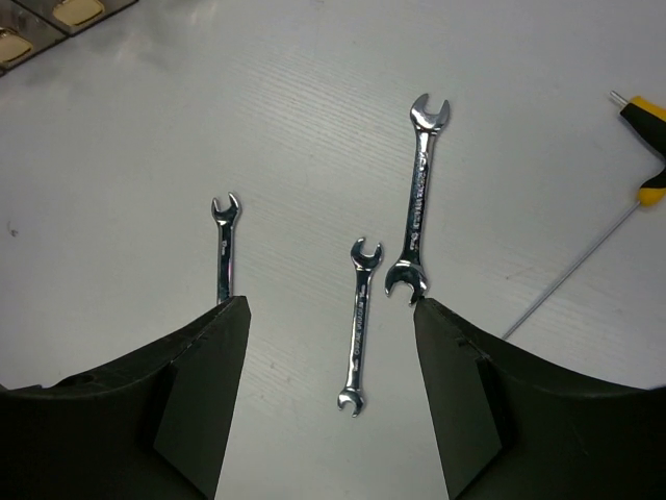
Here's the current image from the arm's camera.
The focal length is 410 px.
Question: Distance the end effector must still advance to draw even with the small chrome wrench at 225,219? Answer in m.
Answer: Around 0.158 m forward.

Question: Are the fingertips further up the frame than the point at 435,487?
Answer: Yes.

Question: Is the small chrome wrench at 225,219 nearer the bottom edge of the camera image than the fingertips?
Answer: No.

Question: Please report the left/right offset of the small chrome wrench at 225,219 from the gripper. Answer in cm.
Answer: Close to 8.7 cm left.

